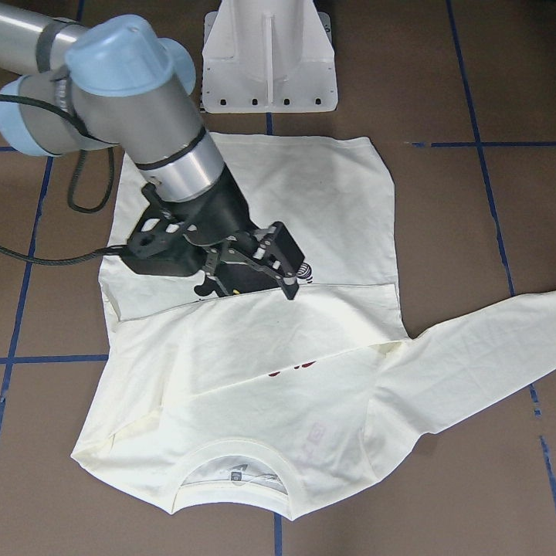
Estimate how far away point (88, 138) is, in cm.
47.4
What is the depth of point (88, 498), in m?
0.734
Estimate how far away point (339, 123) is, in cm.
102.3
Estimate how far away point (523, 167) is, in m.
1.011
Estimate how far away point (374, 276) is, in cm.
89.3
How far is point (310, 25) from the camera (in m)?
1.001
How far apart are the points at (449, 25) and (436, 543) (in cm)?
101.0
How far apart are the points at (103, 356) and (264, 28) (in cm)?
61.4
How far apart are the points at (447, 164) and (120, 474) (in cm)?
76.4
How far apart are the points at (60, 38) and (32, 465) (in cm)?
56.4
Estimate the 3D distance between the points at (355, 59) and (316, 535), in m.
0.888
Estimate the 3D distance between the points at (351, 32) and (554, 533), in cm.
99.4
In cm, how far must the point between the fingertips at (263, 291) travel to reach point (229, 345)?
22.0
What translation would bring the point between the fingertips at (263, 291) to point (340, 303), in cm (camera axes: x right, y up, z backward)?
10.4, -2.2, -20.9
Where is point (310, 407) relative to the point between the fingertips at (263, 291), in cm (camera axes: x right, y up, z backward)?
5.6, -17.5, -15.2
